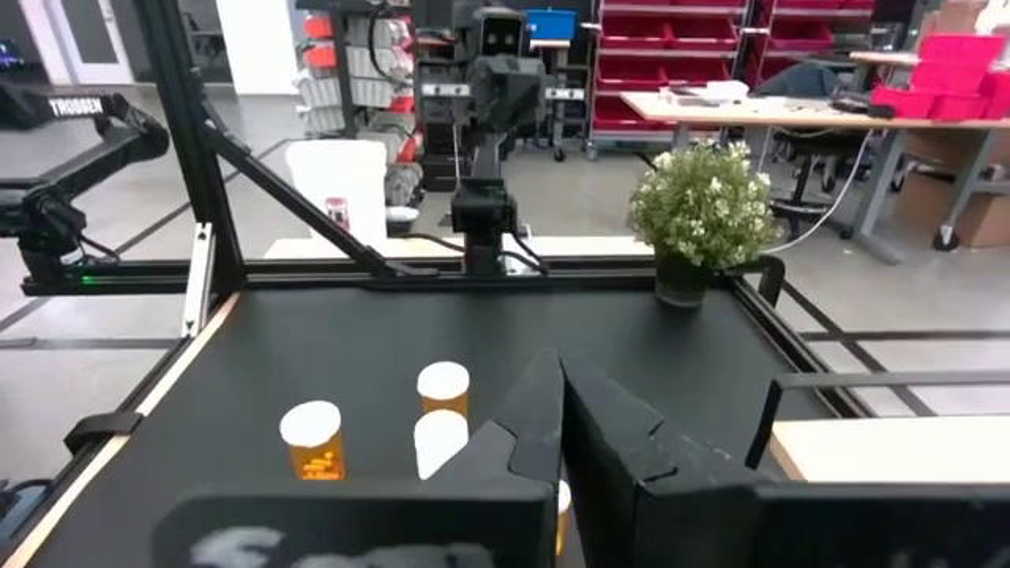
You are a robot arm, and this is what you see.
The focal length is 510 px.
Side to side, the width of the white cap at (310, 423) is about 1.9 in.
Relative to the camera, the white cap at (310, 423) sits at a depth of 16.1 in.
